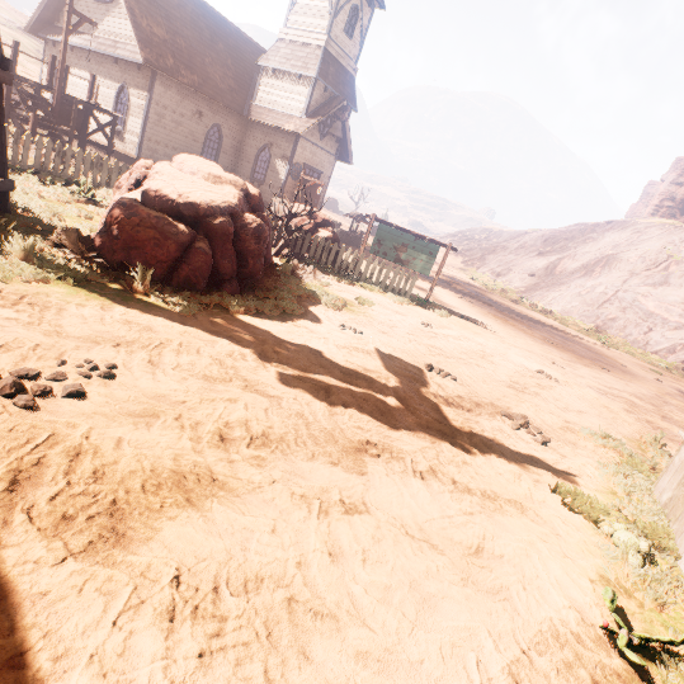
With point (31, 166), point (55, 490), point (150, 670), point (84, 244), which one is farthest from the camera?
point (31, 166)

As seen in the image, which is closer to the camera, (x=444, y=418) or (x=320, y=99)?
(x=444, y=418)

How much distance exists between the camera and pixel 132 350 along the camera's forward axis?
14.8 feet

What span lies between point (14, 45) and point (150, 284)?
16820mm

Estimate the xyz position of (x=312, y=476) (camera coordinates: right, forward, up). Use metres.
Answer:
(-0.24, 3.54, -1.16)

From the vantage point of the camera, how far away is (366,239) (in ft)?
48.1

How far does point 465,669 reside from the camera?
2342 millimetres

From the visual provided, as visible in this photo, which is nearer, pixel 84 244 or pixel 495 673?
pixel 495 673

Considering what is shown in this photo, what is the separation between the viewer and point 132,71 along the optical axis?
1977cm

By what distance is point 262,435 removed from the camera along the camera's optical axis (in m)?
3.79

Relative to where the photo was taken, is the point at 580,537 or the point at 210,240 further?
the point at 210,240

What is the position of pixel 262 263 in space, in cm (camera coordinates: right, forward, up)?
(-150, 775, 149)

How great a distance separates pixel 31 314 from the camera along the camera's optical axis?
4444 millimetres

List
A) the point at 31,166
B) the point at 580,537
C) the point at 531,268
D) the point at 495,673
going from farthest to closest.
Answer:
the point at 531,268
the point at 31,166
the point at 580,537
the point at 495,673

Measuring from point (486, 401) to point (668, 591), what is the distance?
3.60 m

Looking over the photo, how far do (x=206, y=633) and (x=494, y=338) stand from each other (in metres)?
12.6

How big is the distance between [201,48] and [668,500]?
89.3 ft

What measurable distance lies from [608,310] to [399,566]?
37838 mm

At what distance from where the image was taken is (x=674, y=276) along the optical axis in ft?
107

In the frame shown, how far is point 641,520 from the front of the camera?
460cm

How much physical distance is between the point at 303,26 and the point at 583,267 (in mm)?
34728

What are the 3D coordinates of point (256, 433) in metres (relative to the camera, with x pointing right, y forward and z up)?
(-0.77, 3.79, -0.84)

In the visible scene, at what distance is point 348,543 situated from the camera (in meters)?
2.94
